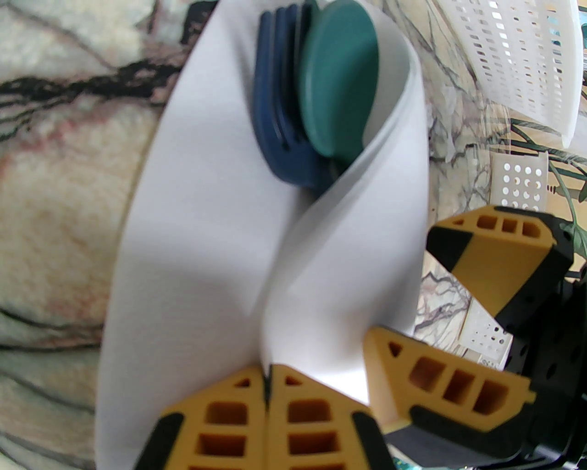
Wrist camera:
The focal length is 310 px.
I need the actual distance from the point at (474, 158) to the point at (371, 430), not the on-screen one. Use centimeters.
26.0

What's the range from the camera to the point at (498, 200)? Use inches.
11.4

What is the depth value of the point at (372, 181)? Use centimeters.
8.2

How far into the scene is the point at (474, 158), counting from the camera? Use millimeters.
223

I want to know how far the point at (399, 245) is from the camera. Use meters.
0.093

